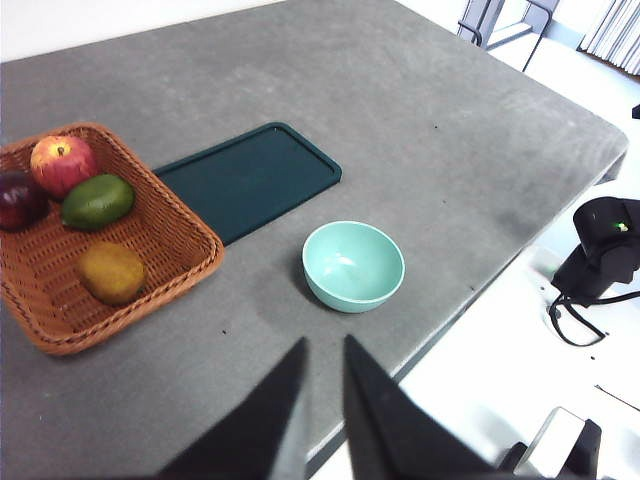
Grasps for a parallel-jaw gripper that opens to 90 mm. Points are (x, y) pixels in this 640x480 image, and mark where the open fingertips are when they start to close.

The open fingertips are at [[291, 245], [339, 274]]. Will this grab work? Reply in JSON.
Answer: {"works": true}

